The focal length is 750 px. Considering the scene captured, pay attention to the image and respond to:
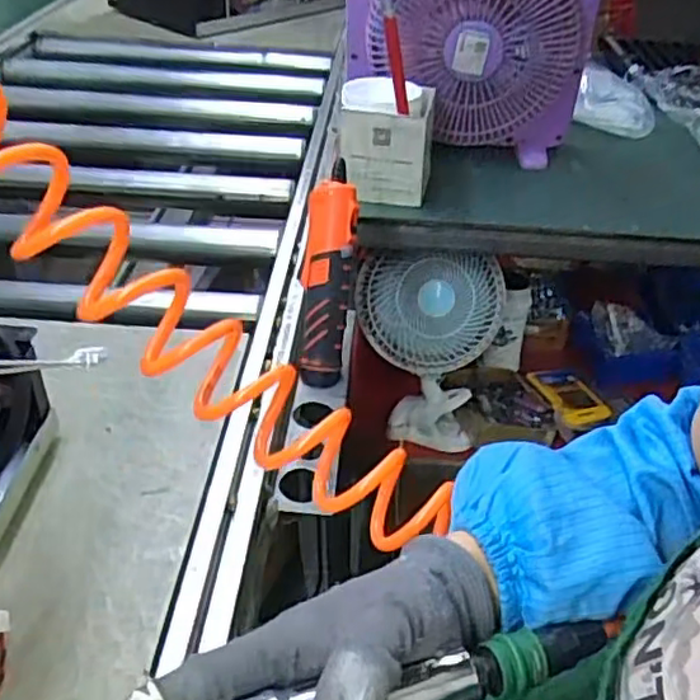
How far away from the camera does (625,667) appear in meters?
0.269

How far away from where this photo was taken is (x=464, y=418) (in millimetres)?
1148

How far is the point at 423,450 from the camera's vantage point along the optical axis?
1.157 metres

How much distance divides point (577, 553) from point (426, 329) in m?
0.734

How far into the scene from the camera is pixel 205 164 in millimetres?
1170

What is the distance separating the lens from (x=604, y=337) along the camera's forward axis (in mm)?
1305

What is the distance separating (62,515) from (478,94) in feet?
2.332

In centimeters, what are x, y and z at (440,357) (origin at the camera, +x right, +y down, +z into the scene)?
(13.3, 1.2, 108.3)

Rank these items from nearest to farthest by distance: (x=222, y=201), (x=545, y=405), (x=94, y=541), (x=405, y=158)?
(x=94, y=541), (x=405, y=158), (x=222, y=201), (x=545, y=405)

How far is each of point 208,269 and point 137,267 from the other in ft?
0.277

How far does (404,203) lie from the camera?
0.919 m

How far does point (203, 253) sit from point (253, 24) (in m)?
0.809

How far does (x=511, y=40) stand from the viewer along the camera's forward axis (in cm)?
93.0

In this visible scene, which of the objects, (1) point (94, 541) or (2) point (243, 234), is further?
(2) point (243, 234)

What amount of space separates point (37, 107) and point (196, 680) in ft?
3.901

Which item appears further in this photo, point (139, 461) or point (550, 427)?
point (550, 427)

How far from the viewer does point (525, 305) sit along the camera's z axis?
1232 millimetres

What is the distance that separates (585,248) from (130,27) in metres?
1.048

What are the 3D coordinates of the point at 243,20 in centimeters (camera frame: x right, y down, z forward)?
(-21.0, -65.7, 154.8)

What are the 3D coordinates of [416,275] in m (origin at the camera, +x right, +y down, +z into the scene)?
(0.094, -0.104, 1.050)

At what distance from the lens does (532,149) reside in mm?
1034

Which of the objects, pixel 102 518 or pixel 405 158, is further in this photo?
pixel 405 158

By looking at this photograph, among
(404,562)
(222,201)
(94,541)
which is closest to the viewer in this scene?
(404,562)
